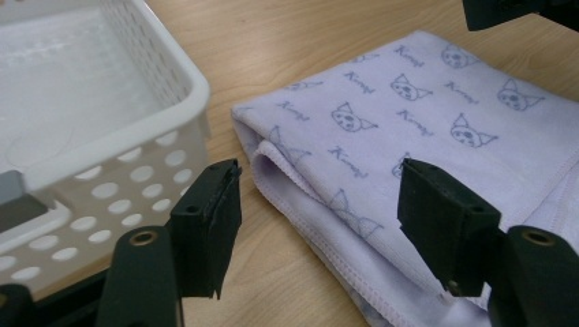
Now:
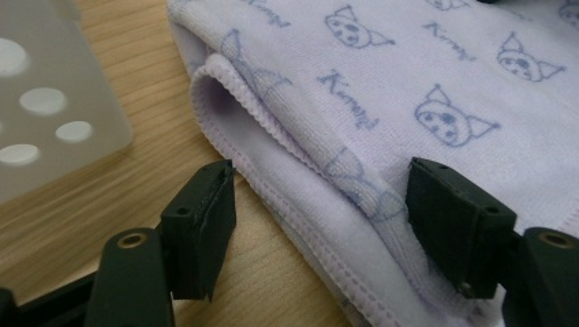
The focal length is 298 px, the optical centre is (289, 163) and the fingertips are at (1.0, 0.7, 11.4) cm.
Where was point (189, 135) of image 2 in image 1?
[247, 190]
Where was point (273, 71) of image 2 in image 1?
[299, 149]
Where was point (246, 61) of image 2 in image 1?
[283, 145]
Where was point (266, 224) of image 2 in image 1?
[300, 246]
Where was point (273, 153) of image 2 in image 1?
[303, 199]
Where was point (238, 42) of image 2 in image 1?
[278, 133]
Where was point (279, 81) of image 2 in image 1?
[303, 154]
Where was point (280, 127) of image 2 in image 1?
[305, 181]
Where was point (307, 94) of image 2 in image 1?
[323, 163]
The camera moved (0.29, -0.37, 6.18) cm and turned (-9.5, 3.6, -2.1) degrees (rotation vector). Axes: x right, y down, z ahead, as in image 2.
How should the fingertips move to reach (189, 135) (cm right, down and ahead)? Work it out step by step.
Match in image 1: (247, 190)
Lens distortion: small
Without the rotation = (247, 190) rotated by (9.5, -3.6, 2.1) degrees = (228, 139)
Shift in x = 228 − 189 = 39 px
Pixels from centre = 228 − 289 = -61 px
Depth = (focal length × move right − pixels from centre × move ahead) / shift = (298 × 0.29 − (-61) × 6.18) / 39 = (86.42 − (-376.98)) / 39 = 463.4 / 39 = 11.9 cm
Right of the camera = (x − centre x) × depth / focal length = (189 − 289) × 11.9 / 298 = -4.0 cm
Down from the camera = (y − centre y) × depth / focal length = (135 − 163) × 11.9 / 298 = -1.1 cm
From the fingertips = (right, down, depth) − fingertips = (-4.0, -1.1, 11.9) − (1.0, 0.7, 11.4) = (-5.0, -1.8, 0.5) cm
Is that point where the fingertips would close? maybe
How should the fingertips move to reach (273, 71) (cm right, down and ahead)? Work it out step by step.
Match in image 1: (299, 149)
Lens distortion: small
Without the rotation = (299, 149) rotated by (9.5, -3.6, 2.1) degrees = (282, 99)
Shift in y = 99 − 71 = 28 px
Pixels from centre = 99 − 163 = -64 px
Depth = (focal length × move down − pixels from centre × move ahead) / shift = (298 × (-0.37) − (-64) × 6.18) / 28 = (-110.26 − (-395.52)) / 28 = 285.26 / 28 = 10.2 cm
Right of the camera = (x − centre x) × depth / focal length = (273 − 289) × 10.2 / 298 = -0.5 cm
Down from the camera = (y − centre y) × depth / focal length = (71 − 163) × 10.2 / 298 = -3.1 cm
From the fingertips = (right, down, depth) − fingertips = (-0.5, -3.1, 10.2) − (1.0, 0.7, 11.4) = (-1.5, -3.8, -1.2) cm
Is that point where the fingertips would close? no
